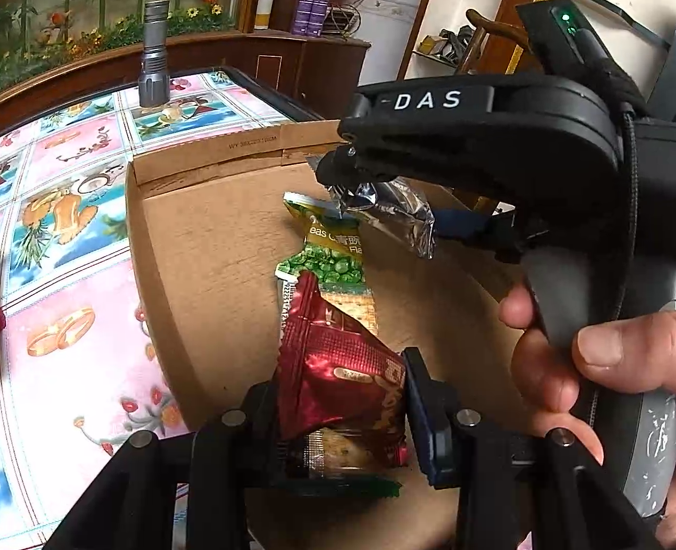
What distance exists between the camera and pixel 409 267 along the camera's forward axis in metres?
0.21

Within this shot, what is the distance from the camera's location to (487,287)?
217mm

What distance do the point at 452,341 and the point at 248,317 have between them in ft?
0.39

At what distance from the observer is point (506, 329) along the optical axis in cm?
19.6

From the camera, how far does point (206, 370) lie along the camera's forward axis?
0.466 feet

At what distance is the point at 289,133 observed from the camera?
25.3 centimetres

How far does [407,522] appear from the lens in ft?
0.36

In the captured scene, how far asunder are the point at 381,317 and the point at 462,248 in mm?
93

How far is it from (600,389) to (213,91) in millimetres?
522

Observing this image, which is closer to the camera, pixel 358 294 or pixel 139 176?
pixel 358 294

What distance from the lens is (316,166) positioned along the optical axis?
0.547 ft

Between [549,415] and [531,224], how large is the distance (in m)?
0.07

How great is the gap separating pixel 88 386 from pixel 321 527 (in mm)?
129

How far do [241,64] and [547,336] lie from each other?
142.8cm

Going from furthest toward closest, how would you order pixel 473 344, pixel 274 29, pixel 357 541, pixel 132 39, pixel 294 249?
pixel 274 29
pixel 132 39
pixel 294 249
pixel 473 344
pixel 357 541

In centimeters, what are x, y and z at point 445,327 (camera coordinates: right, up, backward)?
(6.6, -3.3, -18.7)

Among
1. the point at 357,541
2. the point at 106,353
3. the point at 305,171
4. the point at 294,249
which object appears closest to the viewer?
the point at 357,541

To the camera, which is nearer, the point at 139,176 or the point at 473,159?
the point at 473,159

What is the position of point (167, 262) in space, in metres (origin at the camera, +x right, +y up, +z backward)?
(-0.106, 0.007, -0.178)

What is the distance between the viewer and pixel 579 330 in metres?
0.07

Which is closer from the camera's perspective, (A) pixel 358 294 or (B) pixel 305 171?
(A) pixel 358 294

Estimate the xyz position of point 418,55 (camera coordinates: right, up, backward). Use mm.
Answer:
(292, 818, -962)

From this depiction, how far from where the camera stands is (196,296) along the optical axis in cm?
16.7
